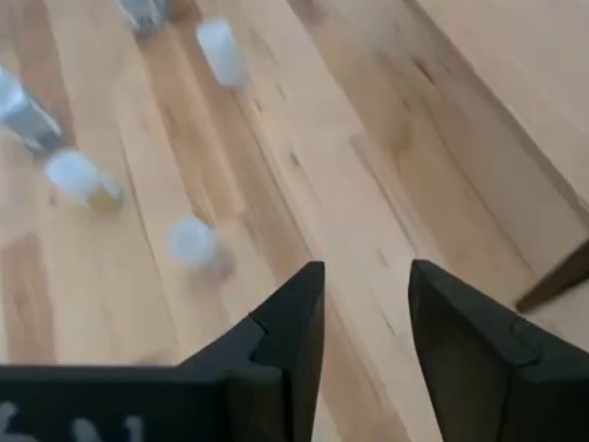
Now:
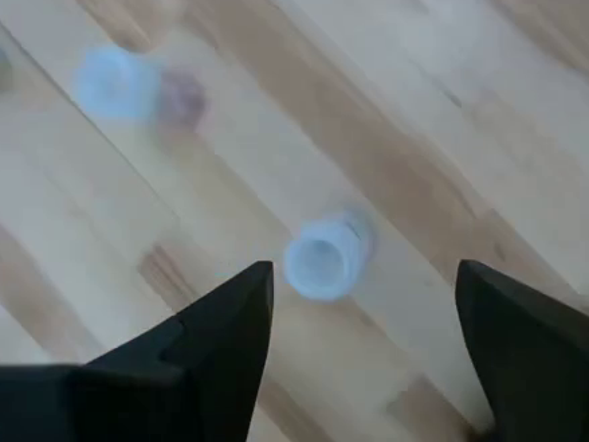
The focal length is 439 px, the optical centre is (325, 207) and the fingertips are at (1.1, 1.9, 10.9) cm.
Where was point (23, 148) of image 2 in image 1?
[98, 256]
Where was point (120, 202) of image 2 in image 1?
[143, 314]
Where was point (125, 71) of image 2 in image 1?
[202, 237]
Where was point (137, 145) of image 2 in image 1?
[176, 283]
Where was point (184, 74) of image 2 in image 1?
[229, 251]
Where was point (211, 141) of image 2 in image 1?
[223, 297]
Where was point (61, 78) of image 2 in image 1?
[149, 224]
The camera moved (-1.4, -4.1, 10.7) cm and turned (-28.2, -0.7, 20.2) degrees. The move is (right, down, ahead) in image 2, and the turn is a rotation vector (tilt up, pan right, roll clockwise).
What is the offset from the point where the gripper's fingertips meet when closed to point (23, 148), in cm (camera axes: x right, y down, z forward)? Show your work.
In image 1: (98, 256)
Lens distortion: small
Corrected for the turn = (98, 256) rotated by (28.2, 0.7, -20.2) degrees = (92, 116)
Disparity in x = 92 - 23 = 69 px
Pixels from centre = 92 - 325 = -233 px
Depth = (focal length * move right - pixels from centre * move ahead) / disparity = (439 * (-1.4) - (-233) * 10.7) / 69 = (-614.6 - (-2493.1)) / 69 = 1878.5 / 69 = 27.2 cm
Right of the camera: about -19.0 cm
Down from the camera: about -3.7 cm
Offset = (right, down, depth) - fingertips = (-19.0, -3.7, 27.2) - (1.1, 1.9, 10.9) = (-20.1, -5.6, 16.3) cm
If I closed now, would that point be between the fingertips? no
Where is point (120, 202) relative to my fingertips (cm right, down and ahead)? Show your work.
In image 1: (143, 314)
Lens distortion: small
Corrected for the turn = (143, 314) rotated by (28.2, 0.7, -20.2) degrees = (163, 153)
Disparity in y = 153 - 202 = -49 px
Pixels from centre = 153 - 207 = -54 px
Depth = (focal length * move down - pixels from centre * move ahead) / disparity = (439 * (-4.1) - (-54) * 10.7) / (-49) = (-1799.9 - (-577.8)) / (-49) = -1222.1 / (-49) = 24.9 cm
Right of the camera = (x - centre x) * depth / focal length = (120 - 325) * 24.9 / 439 = -11.6 cm
Down from the camera = (y - centre y) * depth / focal length = (202 - 207) * 24.9 / 439 = -0.3 cm
Offset = (right, down, depth) - fingertips = (-11.6, -0.3, 24.9) - (1.1, 1.9, 10.9) = (-12.7, -2.2, 14.0) cm
If I closed now, would that point be between the fingertips? no
